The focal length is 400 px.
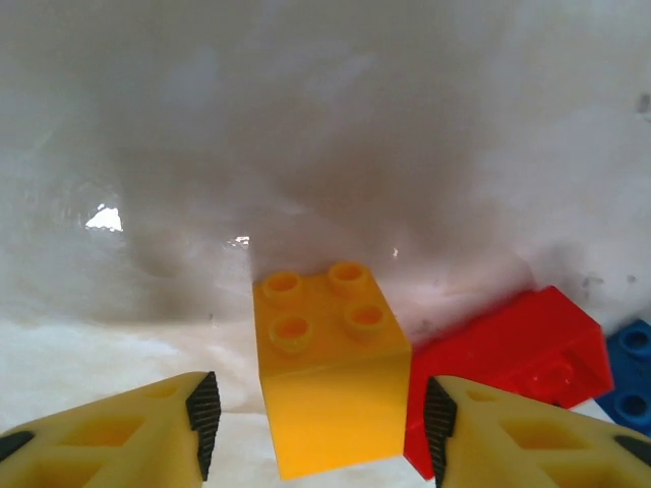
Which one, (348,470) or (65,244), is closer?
(65,244)

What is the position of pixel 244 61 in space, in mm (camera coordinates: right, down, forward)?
(-14, -36, 78)

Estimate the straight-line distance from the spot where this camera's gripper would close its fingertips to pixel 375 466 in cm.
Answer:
8.8

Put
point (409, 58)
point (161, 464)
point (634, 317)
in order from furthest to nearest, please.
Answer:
1. point (634, 317)
2. point (409, 58)
3. point (161, 464)

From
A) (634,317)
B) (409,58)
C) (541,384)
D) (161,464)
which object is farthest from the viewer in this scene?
(634,317)

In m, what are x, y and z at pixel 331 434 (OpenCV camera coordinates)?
(0.003, 0.043, 0.092)

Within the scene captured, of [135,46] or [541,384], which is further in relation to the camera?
[541,384]

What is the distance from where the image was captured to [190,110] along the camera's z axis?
0.264ft

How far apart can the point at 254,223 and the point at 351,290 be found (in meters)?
0.028

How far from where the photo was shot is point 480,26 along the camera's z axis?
8.2 cm

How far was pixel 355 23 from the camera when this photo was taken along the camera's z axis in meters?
0.078

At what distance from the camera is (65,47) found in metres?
0.071

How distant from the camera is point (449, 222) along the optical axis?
106 millimetres

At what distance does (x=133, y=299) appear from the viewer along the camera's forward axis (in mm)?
100

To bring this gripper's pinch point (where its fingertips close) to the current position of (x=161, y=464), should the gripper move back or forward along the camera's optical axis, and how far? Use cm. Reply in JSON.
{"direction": "back", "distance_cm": 3.1}

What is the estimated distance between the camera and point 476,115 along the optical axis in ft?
0.302

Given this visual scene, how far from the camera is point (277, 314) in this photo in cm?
9.1

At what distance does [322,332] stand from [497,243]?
0.197ft

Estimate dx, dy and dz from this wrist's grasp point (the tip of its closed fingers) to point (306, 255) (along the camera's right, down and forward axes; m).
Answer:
(-0.004, -0.032, 0.009)

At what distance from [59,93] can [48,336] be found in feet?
0.202

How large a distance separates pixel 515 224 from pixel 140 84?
0.322 feet

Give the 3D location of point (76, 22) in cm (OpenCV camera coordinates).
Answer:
(-4.3, -4.0, 7.0)

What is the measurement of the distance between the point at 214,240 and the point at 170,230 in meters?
0.010

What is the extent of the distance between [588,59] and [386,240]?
0.203 feet

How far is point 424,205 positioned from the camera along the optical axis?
0.102 metres

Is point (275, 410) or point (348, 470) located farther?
point (348, 470)

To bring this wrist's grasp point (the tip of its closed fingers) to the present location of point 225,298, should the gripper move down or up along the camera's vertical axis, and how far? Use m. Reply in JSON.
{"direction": "up", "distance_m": 0.021}
